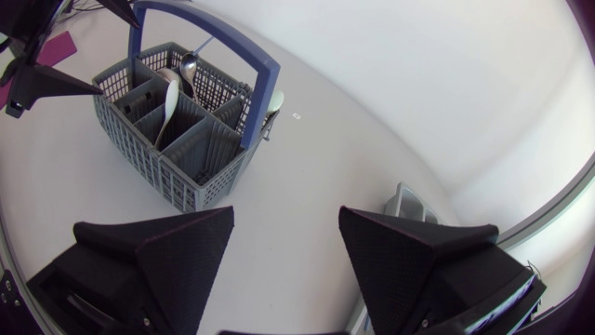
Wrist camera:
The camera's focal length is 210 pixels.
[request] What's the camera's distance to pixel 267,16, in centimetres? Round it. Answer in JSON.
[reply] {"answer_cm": 62}
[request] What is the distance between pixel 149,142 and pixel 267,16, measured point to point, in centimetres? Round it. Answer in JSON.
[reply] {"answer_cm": 66}
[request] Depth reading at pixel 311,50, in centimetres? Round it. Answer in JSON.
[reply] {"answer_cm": 63}
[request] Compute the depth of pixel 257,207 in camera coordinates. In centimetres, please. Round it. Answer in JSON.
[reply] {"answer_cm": 31}
